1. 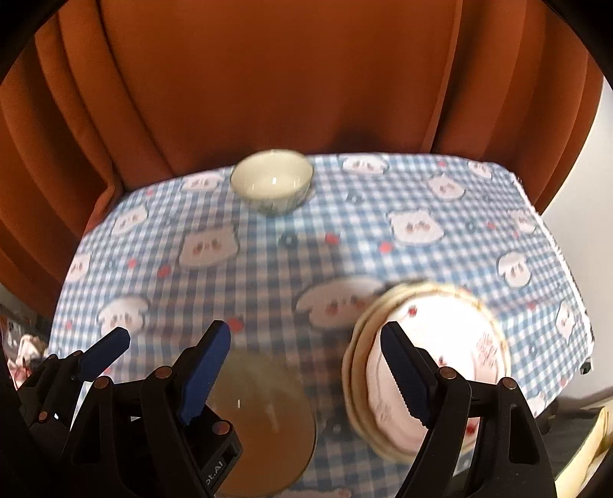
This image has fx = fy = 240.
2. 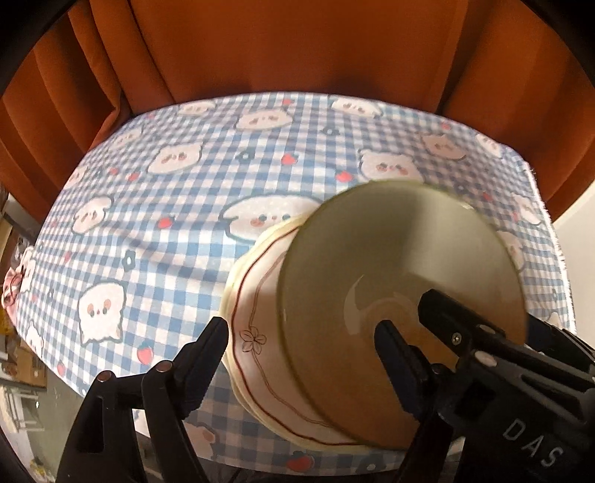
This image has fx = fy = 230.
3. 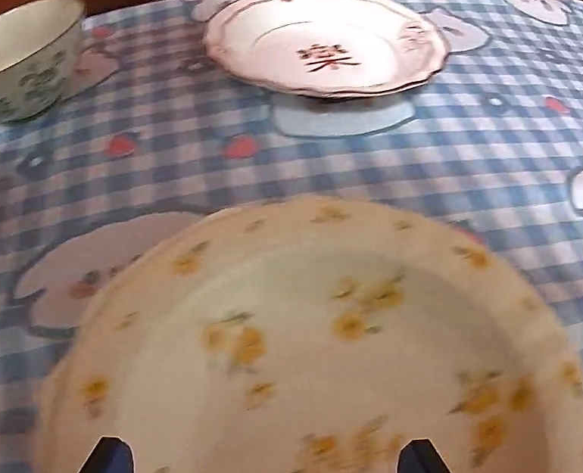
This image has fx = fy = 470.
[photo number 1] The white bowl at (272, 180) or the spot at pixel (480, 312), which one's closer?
The spot at pixel (480, 312)
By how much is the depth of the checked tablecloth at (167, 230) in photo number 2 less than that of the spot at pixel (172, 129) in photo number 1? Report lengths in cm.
11.1 centimeters
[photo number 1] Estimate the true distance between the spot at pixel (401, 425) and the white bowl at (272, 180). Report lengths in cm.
38.2 centimeters
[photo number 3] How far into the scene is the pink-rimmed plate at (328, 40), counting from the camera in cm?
36.2 centimeters
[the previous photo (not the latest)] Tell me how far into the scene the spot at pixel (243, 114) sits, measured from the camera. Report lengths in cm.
35.7 centimeters
